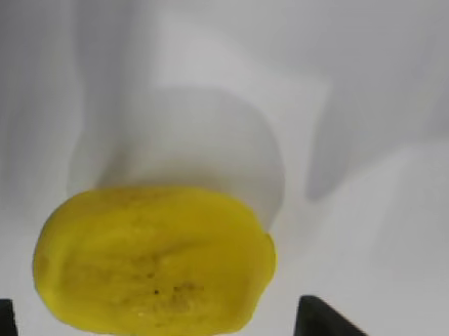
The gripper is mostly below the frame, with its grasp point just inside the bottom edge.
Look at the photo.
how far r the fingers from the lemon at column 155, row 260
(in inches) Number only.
0.7

